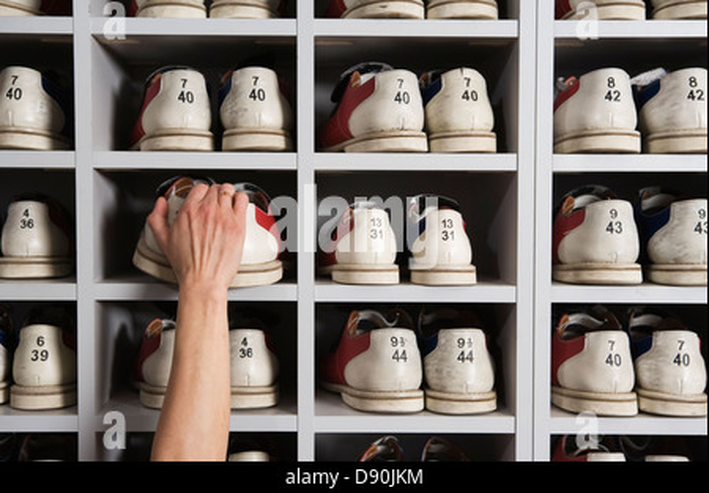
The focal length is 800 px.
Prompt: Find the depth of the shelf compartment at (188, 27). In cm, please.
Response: 90.4 centimetres

